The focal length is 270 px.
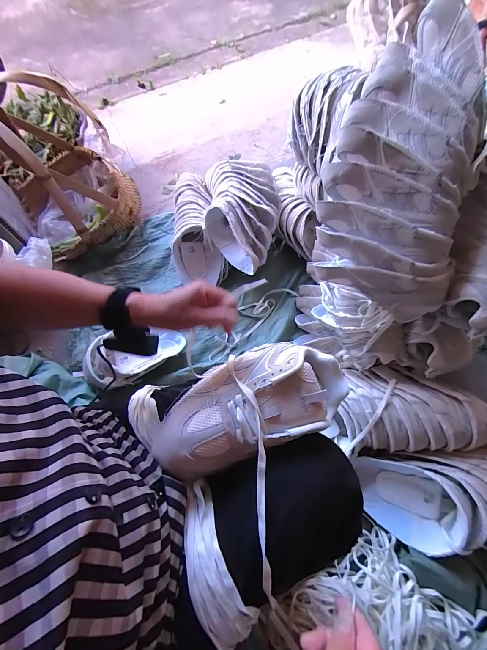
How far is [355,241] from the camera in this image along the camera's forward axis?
18.10 inches

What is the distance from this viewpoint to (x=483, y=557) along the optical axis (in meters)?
0.584

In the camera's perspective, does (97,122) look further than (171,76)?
No

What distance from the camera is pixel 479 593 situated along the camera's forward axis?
532 mm

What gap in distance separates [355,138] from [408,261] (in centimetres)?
21.3

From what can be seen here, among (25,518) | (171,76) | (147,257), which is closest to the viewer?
(25,518)

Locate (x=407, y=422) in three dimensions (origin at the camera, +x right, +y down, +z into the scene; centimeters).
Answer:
(34.3, 20.5, 57.3)

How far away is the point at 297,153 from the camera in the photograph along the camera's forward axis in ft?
2.590

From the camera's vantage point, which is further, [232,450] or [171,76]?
[171,76]

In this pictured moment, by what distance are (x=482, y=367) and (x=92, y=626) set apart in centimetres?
98.9

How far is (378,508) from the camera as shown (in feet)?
2.024

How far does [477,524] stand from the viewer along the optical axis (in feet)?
1.732

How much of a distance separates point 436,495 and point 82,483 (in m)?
0.729

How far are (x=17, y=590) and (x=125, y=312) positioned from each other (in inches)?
9.70

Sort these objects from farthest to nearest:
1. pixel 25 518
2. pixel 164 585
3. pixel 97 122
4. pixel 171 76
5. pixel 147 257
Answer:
pixel 171 76
pixel 97 122
pixel 147 257
pixel 164 585
pixel 25 518

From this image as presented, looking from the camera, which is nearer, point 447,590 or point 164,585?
point 164,585

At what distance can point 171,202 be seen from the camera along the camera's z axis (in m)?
1.181

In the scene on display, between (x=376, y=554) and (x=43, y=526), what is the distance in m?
0.670

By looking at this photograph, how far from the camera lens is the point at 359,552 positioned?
0.615m

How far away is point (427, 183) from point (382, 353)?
0.322 meters

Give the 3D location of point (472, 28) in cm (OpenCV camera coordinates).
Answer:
(32.7, -42.1, 39.0)

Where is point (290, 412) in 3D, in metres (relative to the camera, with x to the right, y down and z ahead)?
(0.057, 0.106, 0.332)

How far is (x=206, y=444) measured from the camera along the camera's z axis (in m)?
0.325
